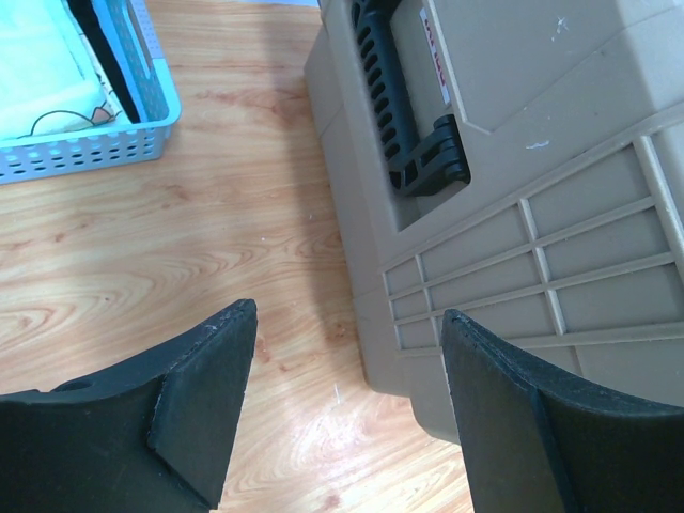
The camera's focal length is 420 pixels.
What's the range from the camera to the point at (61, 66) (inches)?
14.9 inches
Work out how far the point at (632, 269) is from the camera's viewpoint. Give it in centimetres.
12.1 centimetres
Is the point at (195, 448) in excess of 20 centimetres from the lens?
Nope
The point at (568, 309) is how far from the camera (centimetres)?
14.5 centimetres
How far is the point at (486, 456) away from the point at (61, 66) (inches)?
18.3 inches
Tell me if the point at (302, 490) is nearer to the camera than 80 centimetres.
Yep
